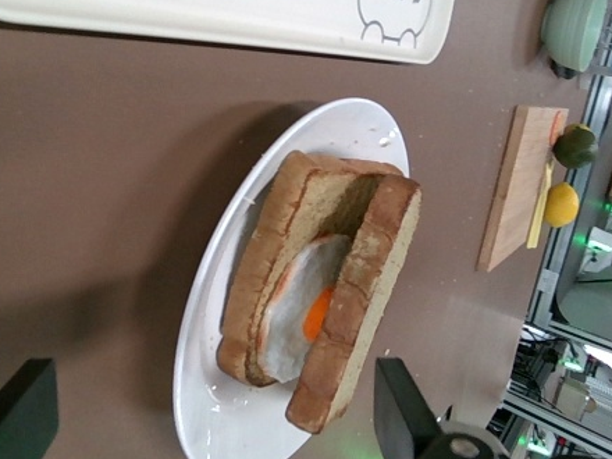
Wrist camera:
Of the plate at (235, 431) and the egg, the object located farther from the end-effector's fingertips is the plate.
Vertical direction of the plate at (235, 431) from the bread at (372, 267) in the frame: down
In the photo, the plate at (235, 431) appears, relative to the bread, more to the left.
